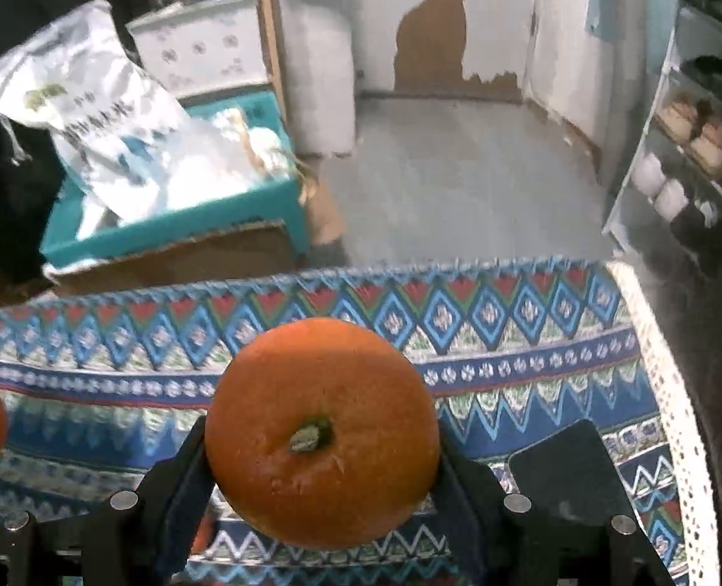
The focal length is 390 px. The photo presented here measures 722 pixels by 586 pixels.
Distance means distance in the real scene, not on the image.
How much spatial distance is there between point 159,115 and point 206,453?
57.1cm

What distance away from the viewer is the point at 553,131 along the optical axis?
1323mm

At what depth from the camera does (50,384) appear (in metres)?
0.240

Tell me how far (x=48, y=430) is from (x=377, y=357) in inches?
11.45

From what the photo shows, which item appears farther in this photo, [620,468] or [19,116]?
[19,116]

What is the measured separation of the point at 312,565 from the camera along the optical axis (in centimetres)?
19.1

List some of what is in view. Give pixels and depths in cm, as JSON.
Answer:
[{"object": "dark empty plate", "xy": [570, 482], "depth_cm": 20.7}]

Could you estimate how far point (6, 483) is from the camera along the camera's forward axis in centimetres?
17.7

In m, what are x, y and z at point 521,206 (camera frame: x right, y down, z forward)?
(0.443, -0.243, 0.995)

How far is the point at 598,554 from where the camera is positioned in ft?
0.183

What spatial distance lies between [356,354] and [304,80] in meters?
1.013

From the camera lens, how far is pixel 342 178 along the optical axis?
3.424 feet

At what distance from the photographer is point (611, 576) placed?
0.158ft

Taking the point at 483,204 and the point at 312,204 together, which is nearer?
the point at 312,204

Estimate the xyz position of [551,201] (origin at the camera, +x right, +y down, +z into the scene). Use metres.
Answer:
(0.553, -0.271, 1.017)

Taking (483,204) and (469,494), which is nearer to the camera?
(469,494)

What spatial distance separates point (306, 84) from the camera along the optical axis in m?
0.919

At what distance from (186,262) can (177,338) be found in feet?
0.717
